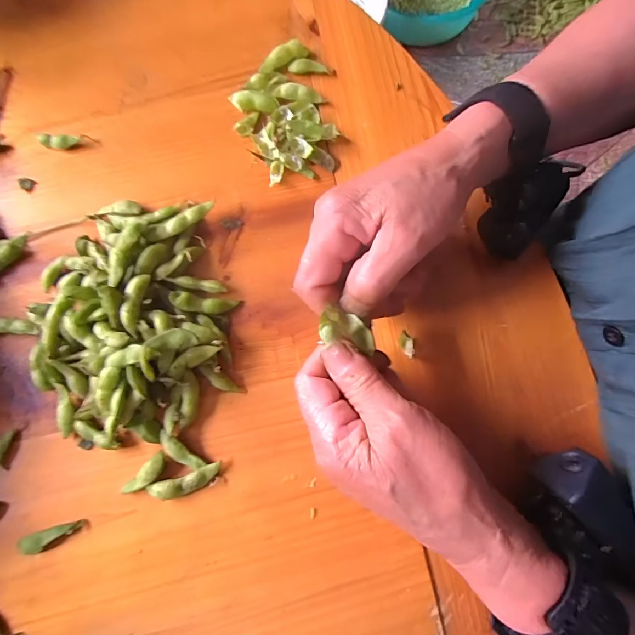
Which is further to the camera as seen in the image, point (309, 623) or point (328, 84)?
point (328, 84)

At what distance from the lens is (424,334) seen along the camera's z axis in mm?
259

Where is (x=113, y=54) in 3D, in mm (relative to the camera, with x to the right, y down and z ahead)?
(-170, -219, 323)

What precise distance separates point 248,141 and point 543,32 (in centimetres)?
141.8

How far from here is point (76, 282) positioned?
0.276 meters

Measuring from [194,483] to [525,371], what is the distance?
9.06 inches

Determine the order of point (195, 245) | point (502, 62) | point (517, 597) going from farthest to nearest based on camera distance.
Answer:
point (502, 62), point (195, 245), point (517, 597)

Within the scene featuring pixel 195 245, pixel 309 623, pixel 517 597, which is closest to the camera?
pixel 517 597

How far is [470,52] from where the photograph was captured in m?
1.199

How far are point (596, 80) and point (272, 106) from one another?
21.6 centimetres

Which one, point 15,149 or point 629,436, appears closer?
point 629,436

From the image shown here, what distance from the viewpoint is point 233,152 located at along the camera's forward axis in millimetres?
297

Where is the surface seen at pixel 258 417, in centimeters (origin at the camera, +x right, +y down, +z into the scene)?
(-3.9, 6.6, 25.4)

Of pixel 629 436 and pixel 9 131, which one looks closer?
pixel 629 436

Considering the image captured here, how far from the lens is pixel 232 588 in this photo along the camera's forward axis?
0.771 feet

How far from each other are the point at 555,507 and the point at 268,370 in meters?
0.188

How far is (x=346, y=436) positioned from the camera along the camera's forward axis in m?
0.183

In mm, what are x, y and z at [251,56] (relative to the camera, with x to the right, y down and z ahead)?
(-54, -217, 315)

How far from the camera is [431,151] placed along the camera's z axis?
0.665 feet

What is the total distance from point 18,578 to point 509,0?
1.769m

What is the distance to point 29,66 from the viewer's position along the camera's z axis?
1.086 feet

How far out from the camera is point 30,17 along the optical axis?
34.8 centimetres

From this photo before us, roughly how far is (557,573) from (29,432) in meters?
0.323
